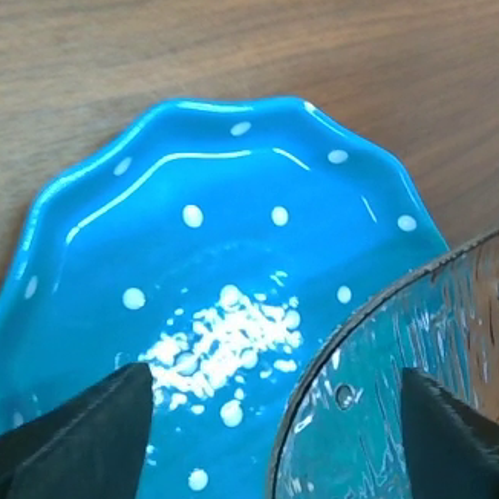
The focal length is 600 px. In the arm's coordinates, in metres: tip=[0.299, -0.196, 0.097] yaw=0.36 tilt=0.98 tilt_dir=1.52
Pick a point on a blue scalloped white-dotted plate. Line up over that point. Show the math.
Blue scalloped white-dotted plate: at (204, 251)
Spot straight below the gripper: (172, 353)
Gap right in the image: about 0.012 m
Gap up in the image: about 0.037 m
Image right, in the arm's axes = (cos(yaw), sin(yaw)) = (cos(0.36), sin(0.36)) = (0.936, 0.352)
Image up, in the arm's axes = (-sin(yaw), cos(yaw)) = (-0.352, 0.936)
Move = gap right * image right + gap up * image up = 0.012 * (0.936, 0.352) + 0.037 * (-0.352, 0.936) = (-0.002, 0.039) m
Target = tip + move = (0.299, -0.196) + (-0.002, 0.039) = (0.297, -0.157) m
Distance to move = sqrt((-0.002)^2 + 0.039^2) = 0.039 m
Already lined up (within 0.02 m)? 0.039 >= 0.02, so no
